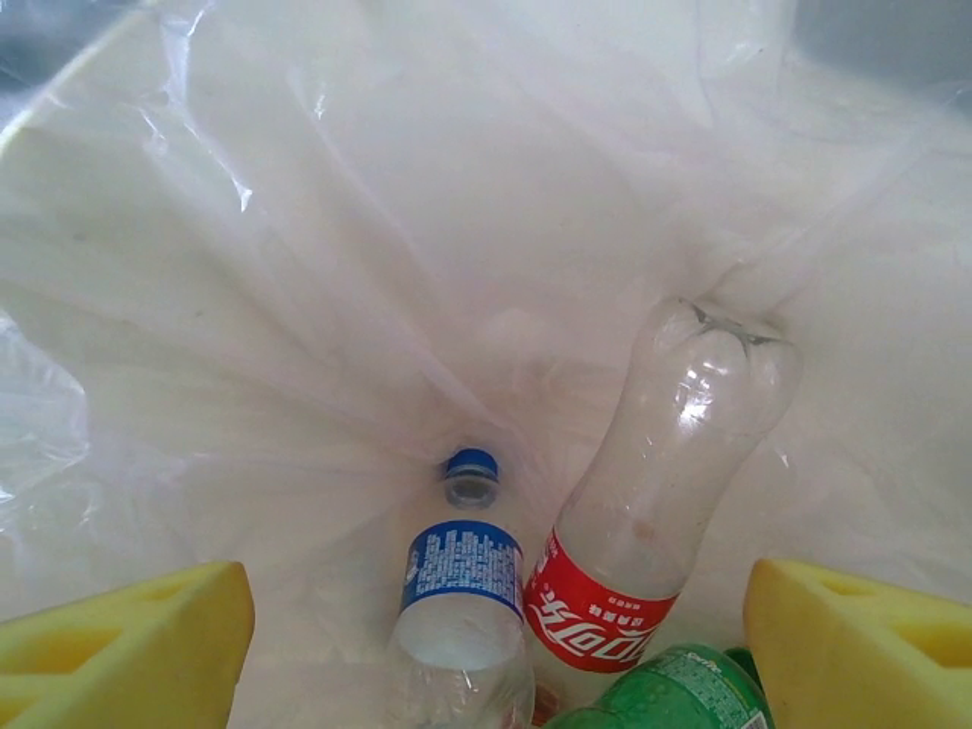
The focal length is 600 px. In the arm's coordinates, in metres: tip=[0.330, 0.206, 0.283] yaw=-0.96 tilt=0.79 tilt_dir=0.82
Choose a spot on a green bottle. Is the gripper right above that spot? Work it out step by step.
Green bottle: at (669, 691)
Where the gripper would land: (577, 571)
Gap right in the image ≈ 0.033 m
Gap up in the image ≈ -0.045 m
Image right, in the arm's axes = (cos(yaw), sin(yaw)) = (cos(-0.96), sin(-0.96)) = (0.574, -0.819)
Image up, in the arm's axes = (-sin(yaw), cos(yaw)) = (0.819, 0.574)
Move = gap right * image right + gap up * image up = 0.033 * (0.574, -0.819) + (-0.045) * (0.819, 0.574) = (-0.018, -0.053) m
Target = tip + move = (0.330, 0.206) + (-0.018, -0.053) = (0.312, 0.153) m
Length of the move = sqrt((-0.018)^2 + (-0.053)^2) = 0.056 m
Lined up (within 0.02 m)? 0.056 >= 0.02, so no
